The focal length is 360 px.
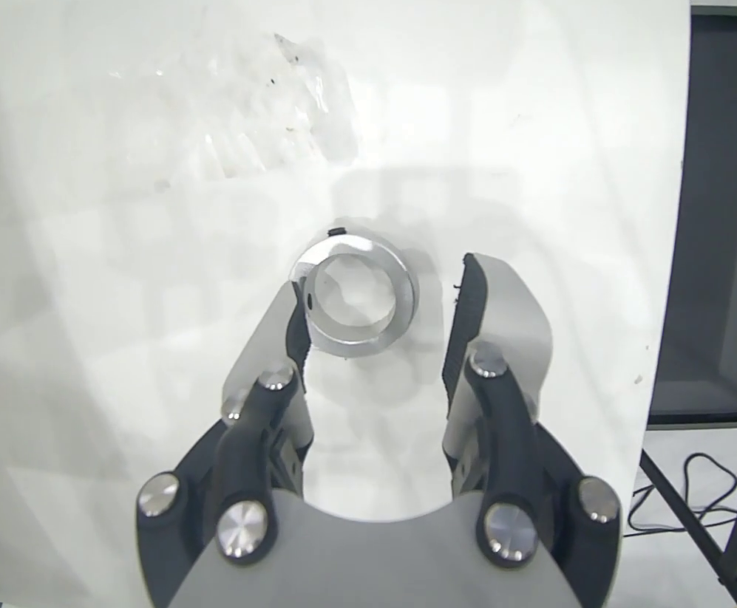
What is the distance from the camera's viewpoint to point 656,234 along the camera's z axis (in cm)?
12.1

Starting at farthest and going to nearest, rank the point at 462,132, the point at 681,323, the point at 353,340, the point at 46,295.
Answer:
the point at 681,323 → the point at 46,295 → the point at 353,340 → the point at 462,132

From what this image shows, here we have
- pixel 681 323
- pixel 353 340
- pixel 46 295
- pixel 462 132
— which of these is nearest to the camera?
pixel 462 132

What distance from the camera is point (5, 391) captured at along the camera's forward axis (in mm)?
197

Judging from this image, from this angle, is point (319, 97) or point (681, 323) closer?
point (319, 97)

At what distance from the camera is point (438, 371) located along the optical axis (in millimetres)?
155

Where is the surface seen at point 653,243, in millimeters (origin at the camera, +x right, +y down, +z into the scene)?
(108, -23, 122)

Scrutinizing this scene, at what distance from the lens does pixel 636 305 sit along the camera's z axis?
0.432ft

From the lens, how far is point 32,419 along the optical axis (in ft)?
0.661

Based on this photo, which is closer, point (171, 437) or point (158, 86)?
point (158, 86)

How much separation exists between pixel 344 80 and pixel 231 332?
0.113 metres

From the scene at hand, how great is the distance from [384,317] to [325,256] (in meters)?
0.036

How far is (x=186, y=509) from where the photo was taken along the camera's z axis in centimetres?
7.0

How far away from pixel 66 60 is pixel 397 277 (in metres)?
0.154

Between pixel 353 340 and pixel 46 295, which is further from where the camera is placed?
pixel 46 295

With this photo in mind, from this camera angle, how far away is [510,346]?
93mm

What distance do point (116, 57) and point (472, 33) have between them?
0.131 meters

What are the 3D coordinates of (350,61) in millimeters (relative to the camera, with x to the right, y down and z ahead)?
(-7, -84, 117)

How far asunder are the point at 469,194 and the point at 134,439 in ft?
0.685

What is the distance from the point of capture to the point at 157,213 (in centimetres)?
14.7

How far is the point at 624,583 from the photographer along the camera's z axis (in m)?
0.883

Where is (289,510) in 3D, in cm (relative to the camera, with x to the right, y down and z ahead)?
(-1.4, 3.7, 6.5)
